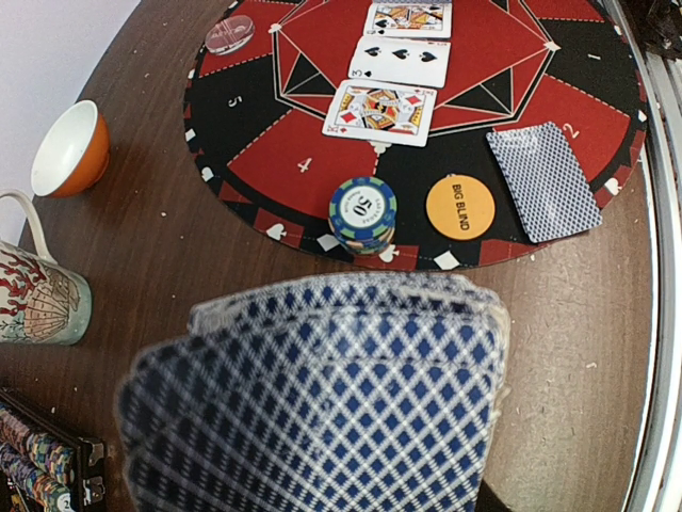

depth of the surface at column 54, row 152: 31 centimetres
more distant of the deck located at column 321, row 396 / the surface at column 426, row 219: The surface at column 426, row 219
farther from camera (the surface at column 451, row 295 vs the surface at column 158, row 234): The surface at column 158, row 234
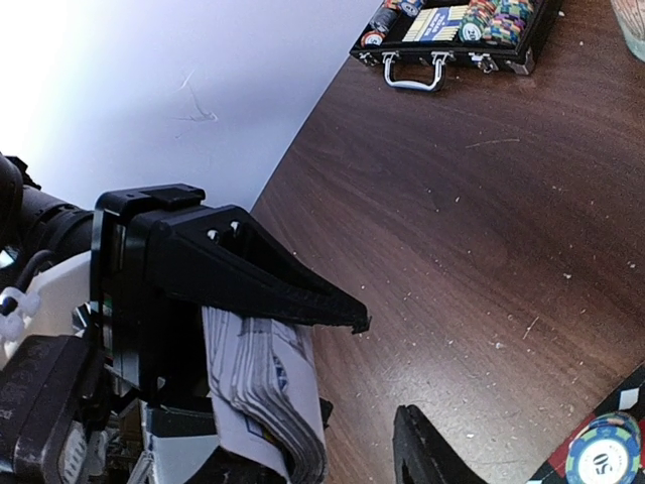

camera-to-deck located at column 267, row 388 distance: 7 centimetres
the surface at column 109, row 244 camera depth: 10 centimetres
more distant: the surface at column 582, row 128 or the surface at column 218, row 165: The surface at column 218, row 165
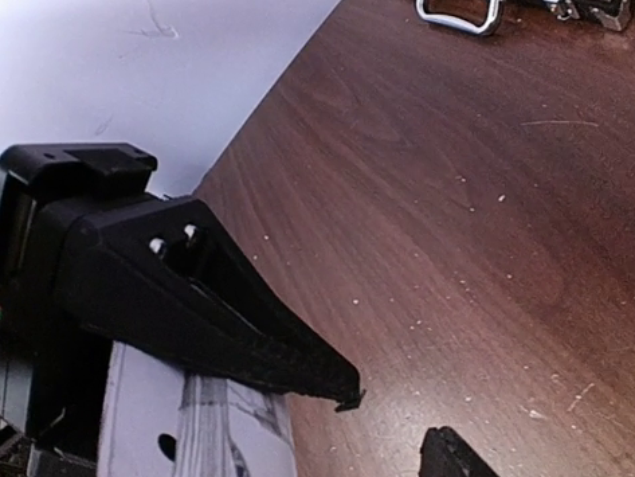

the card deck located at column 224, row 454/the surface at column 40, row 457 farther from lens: The surface at column 40, row 457
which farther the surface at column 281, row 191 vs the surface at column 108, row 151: The surface at column 281, row 191
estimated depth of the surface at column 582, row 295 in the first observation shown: 21 centimetres
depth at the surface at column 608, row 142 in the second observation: 19 centimetres
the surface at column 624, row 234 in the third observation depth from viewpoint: 20 centimetres
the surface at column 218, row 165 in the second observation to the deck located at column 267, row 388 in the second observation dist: 58 centimetres
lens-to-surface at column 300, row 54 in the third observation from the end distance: 31 centimetres
